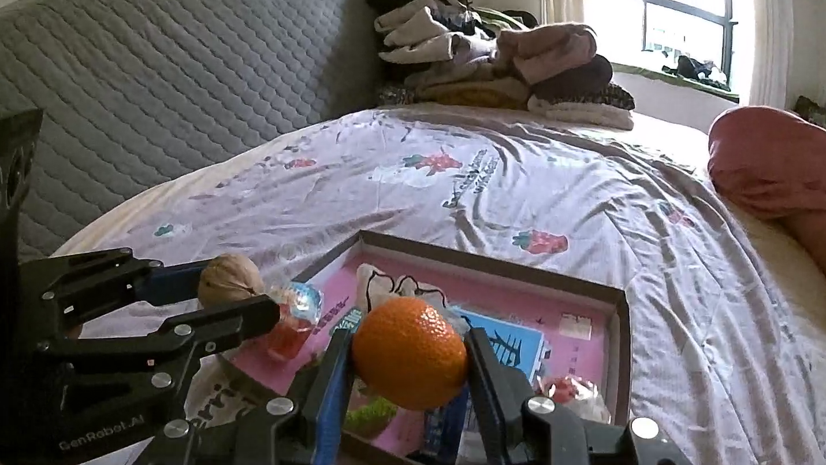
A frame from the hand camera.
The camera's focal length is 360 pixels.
What's the range from the camera to the grey quilted headboard located at [156, 75]? Use centimetres.
=> 59.3
Determine the distance from the grey quilted headboard located at [156, 75] to the orange located at [407, 352]. Use centimetres.
=> 88.0
Would the orange located at [407, 352] go between two walls 2 centimetres apart? Return a boolean.
=> false
